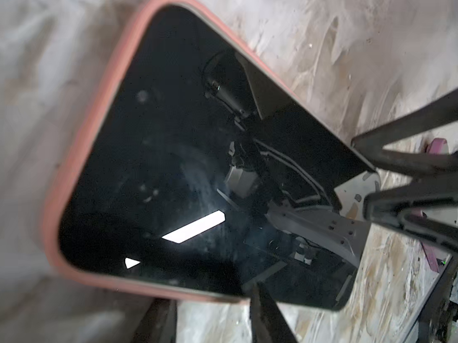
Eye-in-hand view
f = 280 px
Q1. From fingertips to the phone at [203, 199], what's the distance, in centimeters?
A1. 3.5 cm

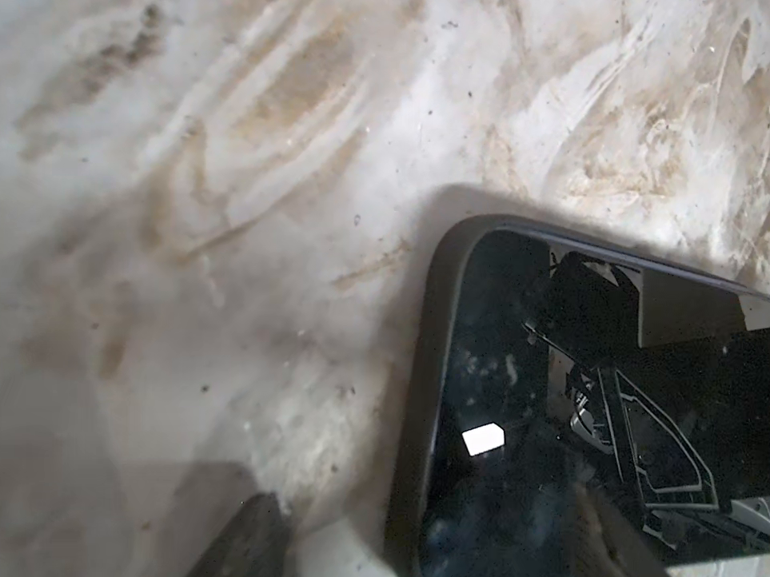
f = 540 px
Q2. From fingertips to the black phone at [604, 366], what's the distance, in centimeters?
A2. 5.6 cm

